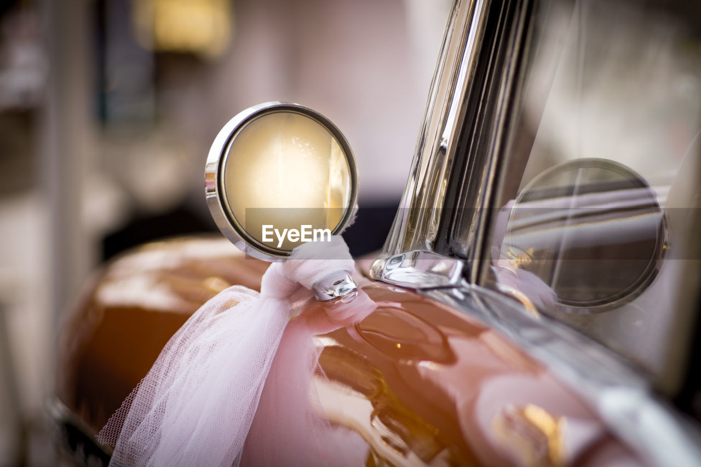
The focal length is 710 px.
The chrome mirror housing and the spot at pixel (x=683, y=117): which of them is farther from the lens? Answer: spot at pixel (x=683, y=117)
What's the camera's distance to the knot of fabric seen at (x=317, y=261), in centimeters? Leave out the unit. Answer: 53.8
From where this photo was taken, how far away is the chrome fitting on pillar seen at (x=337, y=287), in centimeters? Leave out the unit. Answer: 54.4
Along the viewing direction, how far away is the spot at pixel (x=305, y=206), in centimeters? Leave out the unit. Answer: 55.2
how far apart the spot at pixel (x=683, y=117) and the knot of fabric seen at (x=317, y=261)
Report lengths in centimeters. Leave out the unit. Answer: 38.2
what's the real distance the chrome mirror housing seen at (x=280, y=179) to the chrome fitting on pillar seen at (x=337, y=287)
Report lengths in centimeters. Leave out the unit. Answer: 9.3
